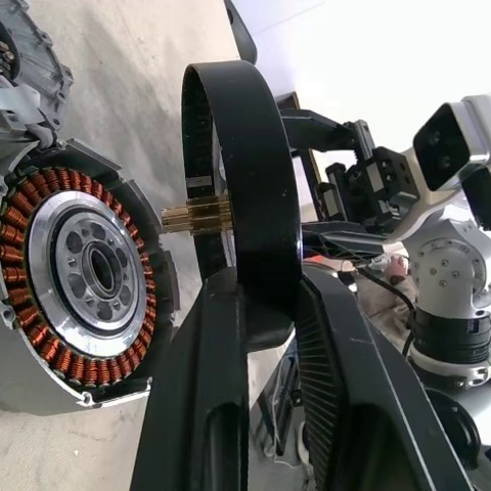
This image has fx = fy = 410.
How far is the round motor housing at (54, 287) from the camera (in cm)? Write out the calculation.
Actual span ~ 7.9 cm
Edges: (13, 157), (93, 406)
Span in the image = sqrt((93 - 13)**2 + (406 - 157)**2) = 262 px
Depth = focal length * actual span / span in the image = 410 * 7.9 / 262 = 12.4 cm
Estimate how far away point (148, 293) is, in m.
0.174
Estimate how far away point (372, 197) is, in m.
0.243
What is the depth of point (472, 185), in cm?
22.0
